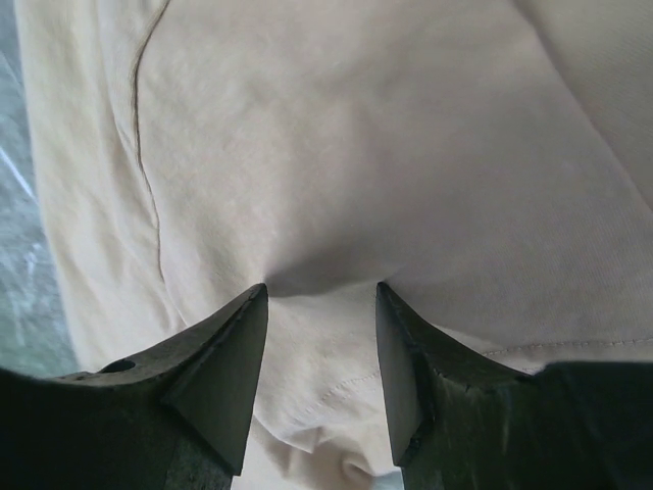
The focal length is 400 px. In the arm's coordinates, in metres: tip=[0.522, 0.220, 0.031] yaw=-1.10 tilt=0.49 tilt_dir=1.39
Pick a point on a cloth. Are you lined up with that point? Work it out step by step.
Cloth: pixel (450, 150)
Spot straight below the gripper: (322, 289)
Gap right in the picture ≈ 0.038 m
Gap up in the picture ≈ 0.057 m
Picture right, in the arm's axes = (cos(yaw), sin(yaw)) = (cos(-1.10), sin(-1.10)) = (0.454, -0.891)
Picture up, in the arm's axes = (-sin(yaw), cos(yaw)) = (0.891, 0.454)
Move = gap right · picture right + gap up · picture up = 0.038 · (0.454, -0.891) + 0.057 · (0.891, 0.454) = (0.068, -0.008) m
New position = tip + move = (0.522, 0.220) + (0.068, -0.008) = (0.590, 0.212) m
Distance to move = √(0.068² + (-0.008)²) = 0.068 m
Lined up (within 0.02 m)? 0.068 ≥ 0.02, so no
